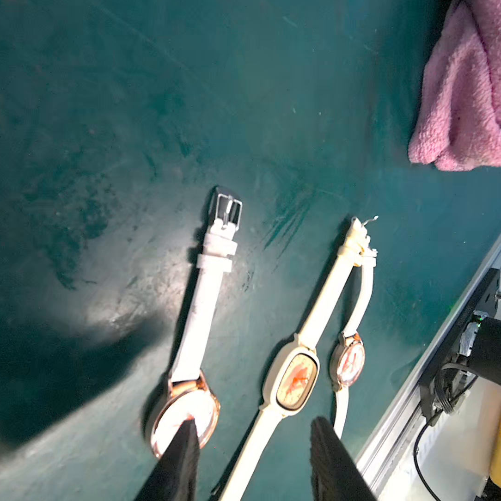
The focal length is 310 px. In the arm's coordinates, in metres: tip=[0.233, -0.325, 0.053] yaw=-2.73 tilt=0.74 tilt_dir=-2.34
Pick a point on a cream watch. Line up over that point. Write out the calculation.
Cream watch: at (292, 376)
Where the gripper would land: (194, 368)
Offset right in the image: about 0.056 m
Offset up in the image: about -0.027 m
Image right, in the arm's axes = (cos(yaw), sin(yaw)) = (cos(-2.73), sin(-2.73)) = (-0.916, -0.400)
Image up, in the arm's axes = (-sin(yaw), cos(yaw)) = (0.400, -0.916)
Move = offset right * image right + offset up * image up = 0.056 * (-0.916, -0.400) + (-0.027) * (0.400, -0.916) = (-0.062, 0.002) m
New position = tip + move = (0.233, -0.325) + (-0.062, 0.002) = (0.171, -0.323) m
Distance to move = sqrt((-0.062)^2 + 0.002^2) = 0.062 m
Lined up to begin with (within 0.02 m)? 0.062 >= 0.02, so no
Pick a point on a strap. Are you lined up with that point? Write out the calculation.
Strap: at (267, 418)
Where the gripper would land: (194, 368)
Offset right in the image: about 0.042 m
Offset up in the image: about -0.044 m
Image right, in the arm's axes = (cos(yaw), sin(yaw)) = (cos(-2.73), sin(-2.73)) = (-0.916, -0.400)
Image up, in the arm's axes = (-sin(yaw), cos(yaw)) = (0.400, -0.916)
Move = offset right * image right + offset up * image up = 0.042 * (-0.916, -0.400) + (-0.044) * (0.400, -0.916) = (-0.056, 0.024) m
New position = tip + move = (0.233, -0.325) + (-0.056, 0.024) = (0.177, -0.301) m
Distance to move = sqrt((-0.056)^2 + 0.024^2) = 0.061 m
Lined up (within 0.02 m)? 0.061 >= 0.02, so no
